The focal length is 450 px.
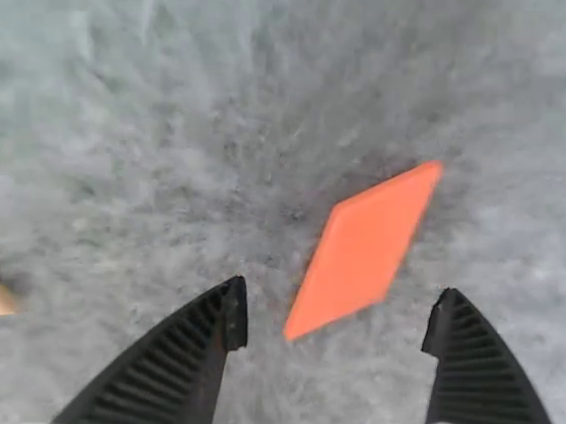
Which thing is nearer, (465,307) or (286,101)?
(465,307)

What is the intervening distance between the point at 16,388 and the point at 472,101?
7.43 inches

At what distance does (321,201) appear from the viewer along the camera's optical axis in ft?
0.511

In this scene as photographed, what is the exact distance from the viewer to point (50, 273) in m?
0.155

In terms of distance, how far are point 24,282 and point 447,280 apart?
0.148 meters

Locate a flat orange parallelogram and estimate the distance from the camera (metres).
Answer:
(363, 247), 0.154 metres

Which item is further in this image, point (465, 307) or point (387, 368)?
point (387, 368)

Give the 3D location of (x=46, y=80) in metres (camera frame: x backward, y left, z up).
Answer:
(-0.142, 0.073, 0.041)

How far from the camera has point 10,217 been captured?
0.150 m

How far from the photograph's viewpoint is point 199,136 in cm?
14.9

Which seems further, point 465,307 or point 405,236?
point 405,236

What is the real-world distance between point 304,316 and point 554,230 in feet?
0.311

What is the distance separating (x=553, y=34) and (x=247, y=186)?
4.40 inches

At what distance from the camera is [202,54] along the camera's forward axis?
144 millimetres

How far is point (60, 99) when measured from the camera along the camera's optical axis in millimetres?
143

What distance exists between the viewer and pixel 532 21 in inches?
5.85

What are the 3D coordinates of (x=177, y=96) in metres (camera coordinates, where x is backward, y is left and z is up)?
(-0.146, 0.034, 0.037)

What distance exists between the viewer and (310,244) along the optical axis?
159mm
